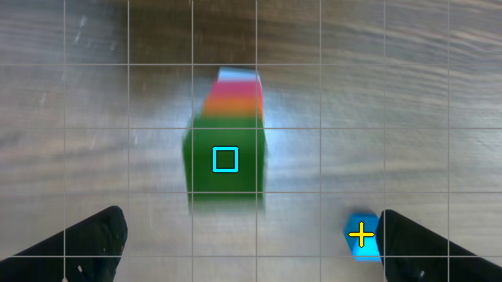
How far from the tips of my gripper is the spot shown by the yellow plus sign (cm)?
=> 15.1 cm
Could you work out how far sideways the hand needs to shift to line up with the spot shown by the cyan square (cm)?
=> Left by 0.8 cm
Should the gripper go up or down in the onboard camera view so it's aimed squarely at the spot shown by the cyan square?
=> Up
